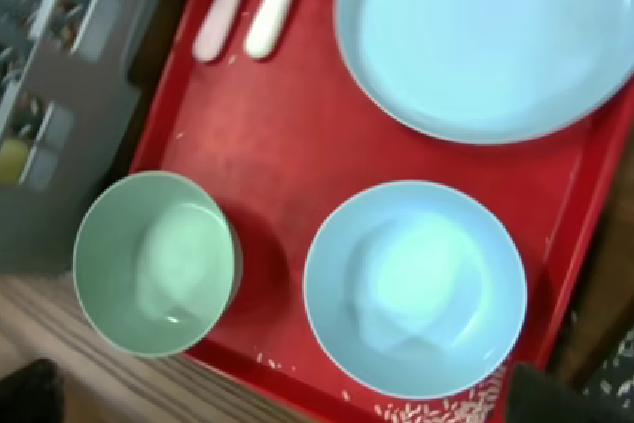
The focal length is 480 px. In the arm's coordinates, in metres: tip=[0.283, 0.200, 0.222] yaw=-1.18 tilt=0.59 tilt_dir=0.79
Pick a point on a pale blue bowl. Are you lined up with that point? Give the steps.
Pale blue bowl: pixel (414, 274)
Where the gripper would land: (371, 300)
Offset right in the image ≈ 0.026 m
Offset up in the image ≈ 0.016 m
Image right, in the arm's axes = (cos(yaw), sin(yaw)) = (cos(-1.18), sin(-1.18)) = (0.381, -0.925)
Image up, in the arm's axes = (-sin(yaw), cos(yaw)) = (0.925, 0.381)
Move = offset right * image right + offset up * image up = 0.026 * (0.381, -0.925) + 0.016 * (0.925, 0.381) = (0.025, -0.018) m
Target = tip + move = (0.283, 0.200) + (0.025, -0.018) = (0.308, 0.182) m
Length of the move = sqrt(0.025^2 + (-0.018)^2) = 0.031 m
Lined up (within 0.02 m)? 0.031 >= 0.02, so no
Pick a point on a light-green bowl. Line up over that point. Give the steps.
Light-green bowl: pixel (157, 258)
Where the gripper would land: (371, 300)
Offset right in the image ≈ -0.158 m
Offset up in the image ≈ 0.026 m
Image right, in the arm's axes = (cos(yaw), sin(yaw)) = (cos(-1.18), sin(-1.18)) = (0.381, -0.925)
Image up, in the arm's axes = (-sin(yaw), cos(yaw)) = (0.925, 0.381)
Move = offset right * image right + offset up * image up = -0.158 * (0.381, -0.925) + 0.026 * (0.925, 0.381) = (-0.036, 0.156) m
Target = tip + move = (0.283, 0.200) + (-0.036, 0.156) = (0.247, 0.356) m
Length of the move = sqrt((-0.036)^2 + 0.156^2) = 0.160 m
Already lined up (within 0.02 m)? 0.160 >= 0.02, so no
